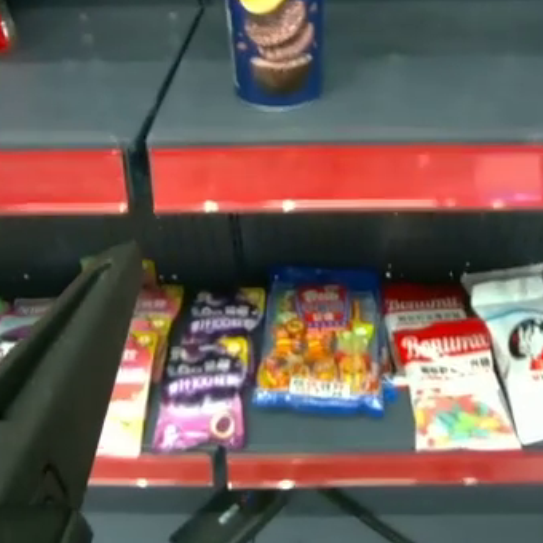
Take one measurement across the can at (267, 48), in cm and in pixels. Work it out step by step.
Physical size: about 6.0 cm
Edge pixels: (230, 48), (321, 48)
Size in the image = 321 - 230 = 91 px
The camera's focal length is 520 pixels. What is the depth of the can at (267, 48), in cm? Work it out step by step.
Distance from the camera = focal length * physical size / size in the image = 520 * 6.0 / 91 = 34.3 cm
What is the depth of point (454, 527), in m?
0.944
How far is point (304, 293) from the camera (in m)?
0.748
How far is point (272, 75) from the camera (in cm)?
34.4
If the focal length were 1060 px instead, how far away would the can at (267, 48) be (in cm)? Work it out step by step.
Distance from the camera = focal length * physical size / size in the image = 1060 * 6.0 / 91 = 69.9 cm
